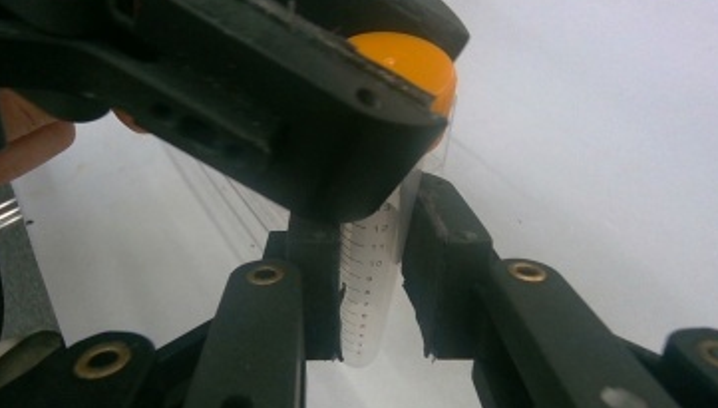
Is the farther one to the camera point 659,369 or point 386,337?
point 386,337

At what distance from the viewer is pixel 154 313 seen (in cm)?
19.7

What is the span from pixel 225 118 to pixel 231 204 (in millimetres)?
195

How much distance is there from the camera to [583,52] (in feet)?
1.029

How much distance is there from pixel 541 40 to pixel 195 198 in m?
0.267

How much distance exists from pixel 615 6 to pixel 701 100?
11.3 centimetres

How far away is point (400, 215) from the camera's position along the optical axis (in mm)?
87

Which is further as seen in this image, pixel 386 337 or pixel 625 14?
pixel 625 14

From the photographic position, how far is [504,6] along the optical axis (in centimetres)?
35.4

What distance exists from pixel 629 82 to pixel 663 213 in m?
0.109

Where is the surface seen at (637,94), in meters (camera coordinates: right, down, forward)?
(0.178, -0.070, 0.285)

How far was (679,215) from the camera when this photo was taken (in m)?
0.227

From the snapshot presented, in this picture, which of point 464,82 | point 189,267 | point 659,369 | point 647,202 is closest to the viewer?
point 659,369

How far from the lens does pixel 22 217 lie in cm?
23.3

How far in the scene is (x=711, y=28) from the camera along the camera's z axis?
327mm

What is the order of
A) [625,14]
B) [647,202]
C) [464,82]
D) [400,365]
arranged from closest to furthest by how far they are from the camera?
[400,365] → [647,202] → [464,82] → [625,14]

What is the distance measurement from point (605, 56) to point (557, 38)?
1.39 inches

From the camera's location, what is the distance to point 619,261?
211mm

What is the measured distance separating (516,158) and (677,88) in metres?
0.129

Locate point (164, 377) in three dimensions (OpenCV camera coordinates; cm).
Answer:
(-3.1, 2.8, 6.7)

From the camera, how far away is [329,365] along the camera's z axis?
183 mm

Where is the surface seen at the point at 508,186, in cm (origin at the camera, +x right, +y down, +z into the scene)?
(8.1, -1.0, 24.1)

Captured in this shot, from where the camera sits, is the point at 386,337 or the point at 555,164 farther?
the point at 555,164
